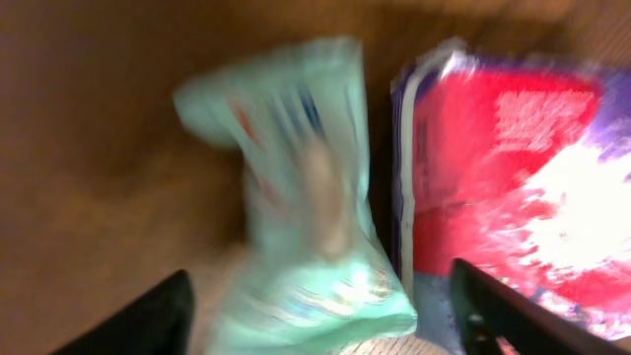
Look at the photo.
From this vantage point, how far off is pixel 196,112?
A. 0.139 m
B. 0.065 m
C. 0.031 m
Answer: A. 0.139 m
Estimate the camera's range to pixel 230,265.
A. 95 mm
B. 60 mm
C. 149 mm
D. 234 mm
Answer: C. 149 mm
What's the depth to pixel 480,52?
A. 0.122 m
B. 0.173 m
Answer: B. 0.173 m
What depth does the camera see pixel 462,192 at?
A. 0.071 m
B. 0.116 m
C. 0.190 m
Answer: B. 0.116 m
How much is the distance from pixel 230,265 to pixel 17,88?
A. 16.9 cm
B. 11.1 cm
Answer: B. 11.1 cm
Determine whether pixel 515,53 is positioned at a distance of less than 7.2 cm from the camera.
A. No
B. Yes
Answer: A. No
